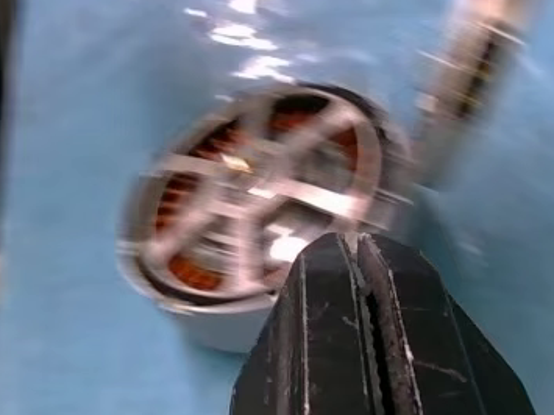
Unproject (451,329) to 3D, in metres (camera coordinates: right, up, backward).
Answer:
(0.020, -0.014, -0.069)

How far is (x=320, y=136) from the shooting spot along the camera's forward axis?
0.645ft

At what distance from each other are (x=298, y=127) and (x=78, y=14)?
283 millimetres

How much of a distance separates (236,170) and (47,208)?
0.437 ft

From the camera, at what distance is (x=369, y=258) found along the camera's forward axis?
0.278ft

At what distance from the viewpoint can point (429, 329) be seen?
6.9cm

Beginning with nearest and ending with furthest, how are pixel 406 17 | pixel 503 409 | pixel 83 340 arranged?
pixel 503 409 → pixel 83 340 → pixel 406 17

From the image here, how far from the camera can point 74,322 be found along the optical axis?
0.785ft

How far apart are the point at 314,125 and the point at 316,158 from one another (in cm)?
1.3

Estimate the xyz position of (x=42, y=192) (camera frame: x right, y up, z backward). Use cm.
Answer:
(-11.5, 0.7, -30.4)

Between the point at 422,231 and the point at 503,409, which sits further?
the point at 422,231

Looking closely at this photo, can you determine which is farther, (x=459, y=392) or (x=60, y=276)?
(x=60, y=276)

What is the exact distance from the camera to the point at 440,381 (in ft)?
0.21

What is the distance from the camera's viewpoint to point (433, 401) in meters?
0.06

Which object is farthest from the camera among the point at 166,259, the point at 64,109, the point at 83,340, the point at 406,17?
the point at 64,109

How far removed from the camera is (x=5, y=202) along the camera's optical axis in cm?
31.1

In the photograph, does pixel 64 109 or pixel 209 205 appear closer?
pixel 209 205

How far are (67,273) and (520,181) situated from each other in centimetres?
18.0

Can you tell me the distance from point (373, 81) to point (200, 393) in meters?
0.14

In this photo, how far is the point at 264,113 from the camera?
0.684 ft

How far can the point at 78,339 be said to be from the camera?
0.766 ft

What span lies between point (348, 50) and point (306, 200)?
0.12 m

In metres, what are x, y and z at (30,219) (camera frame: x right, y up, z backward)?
(-0.117, -0.006, -0.294)
